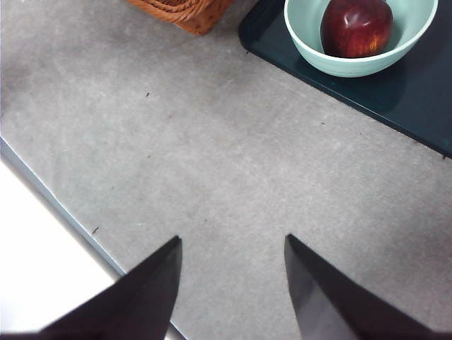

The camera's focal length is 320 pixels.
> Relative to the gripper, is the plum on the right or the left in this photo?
Right.
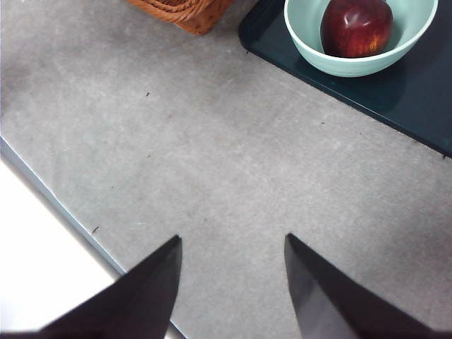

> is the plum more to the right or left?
Right.
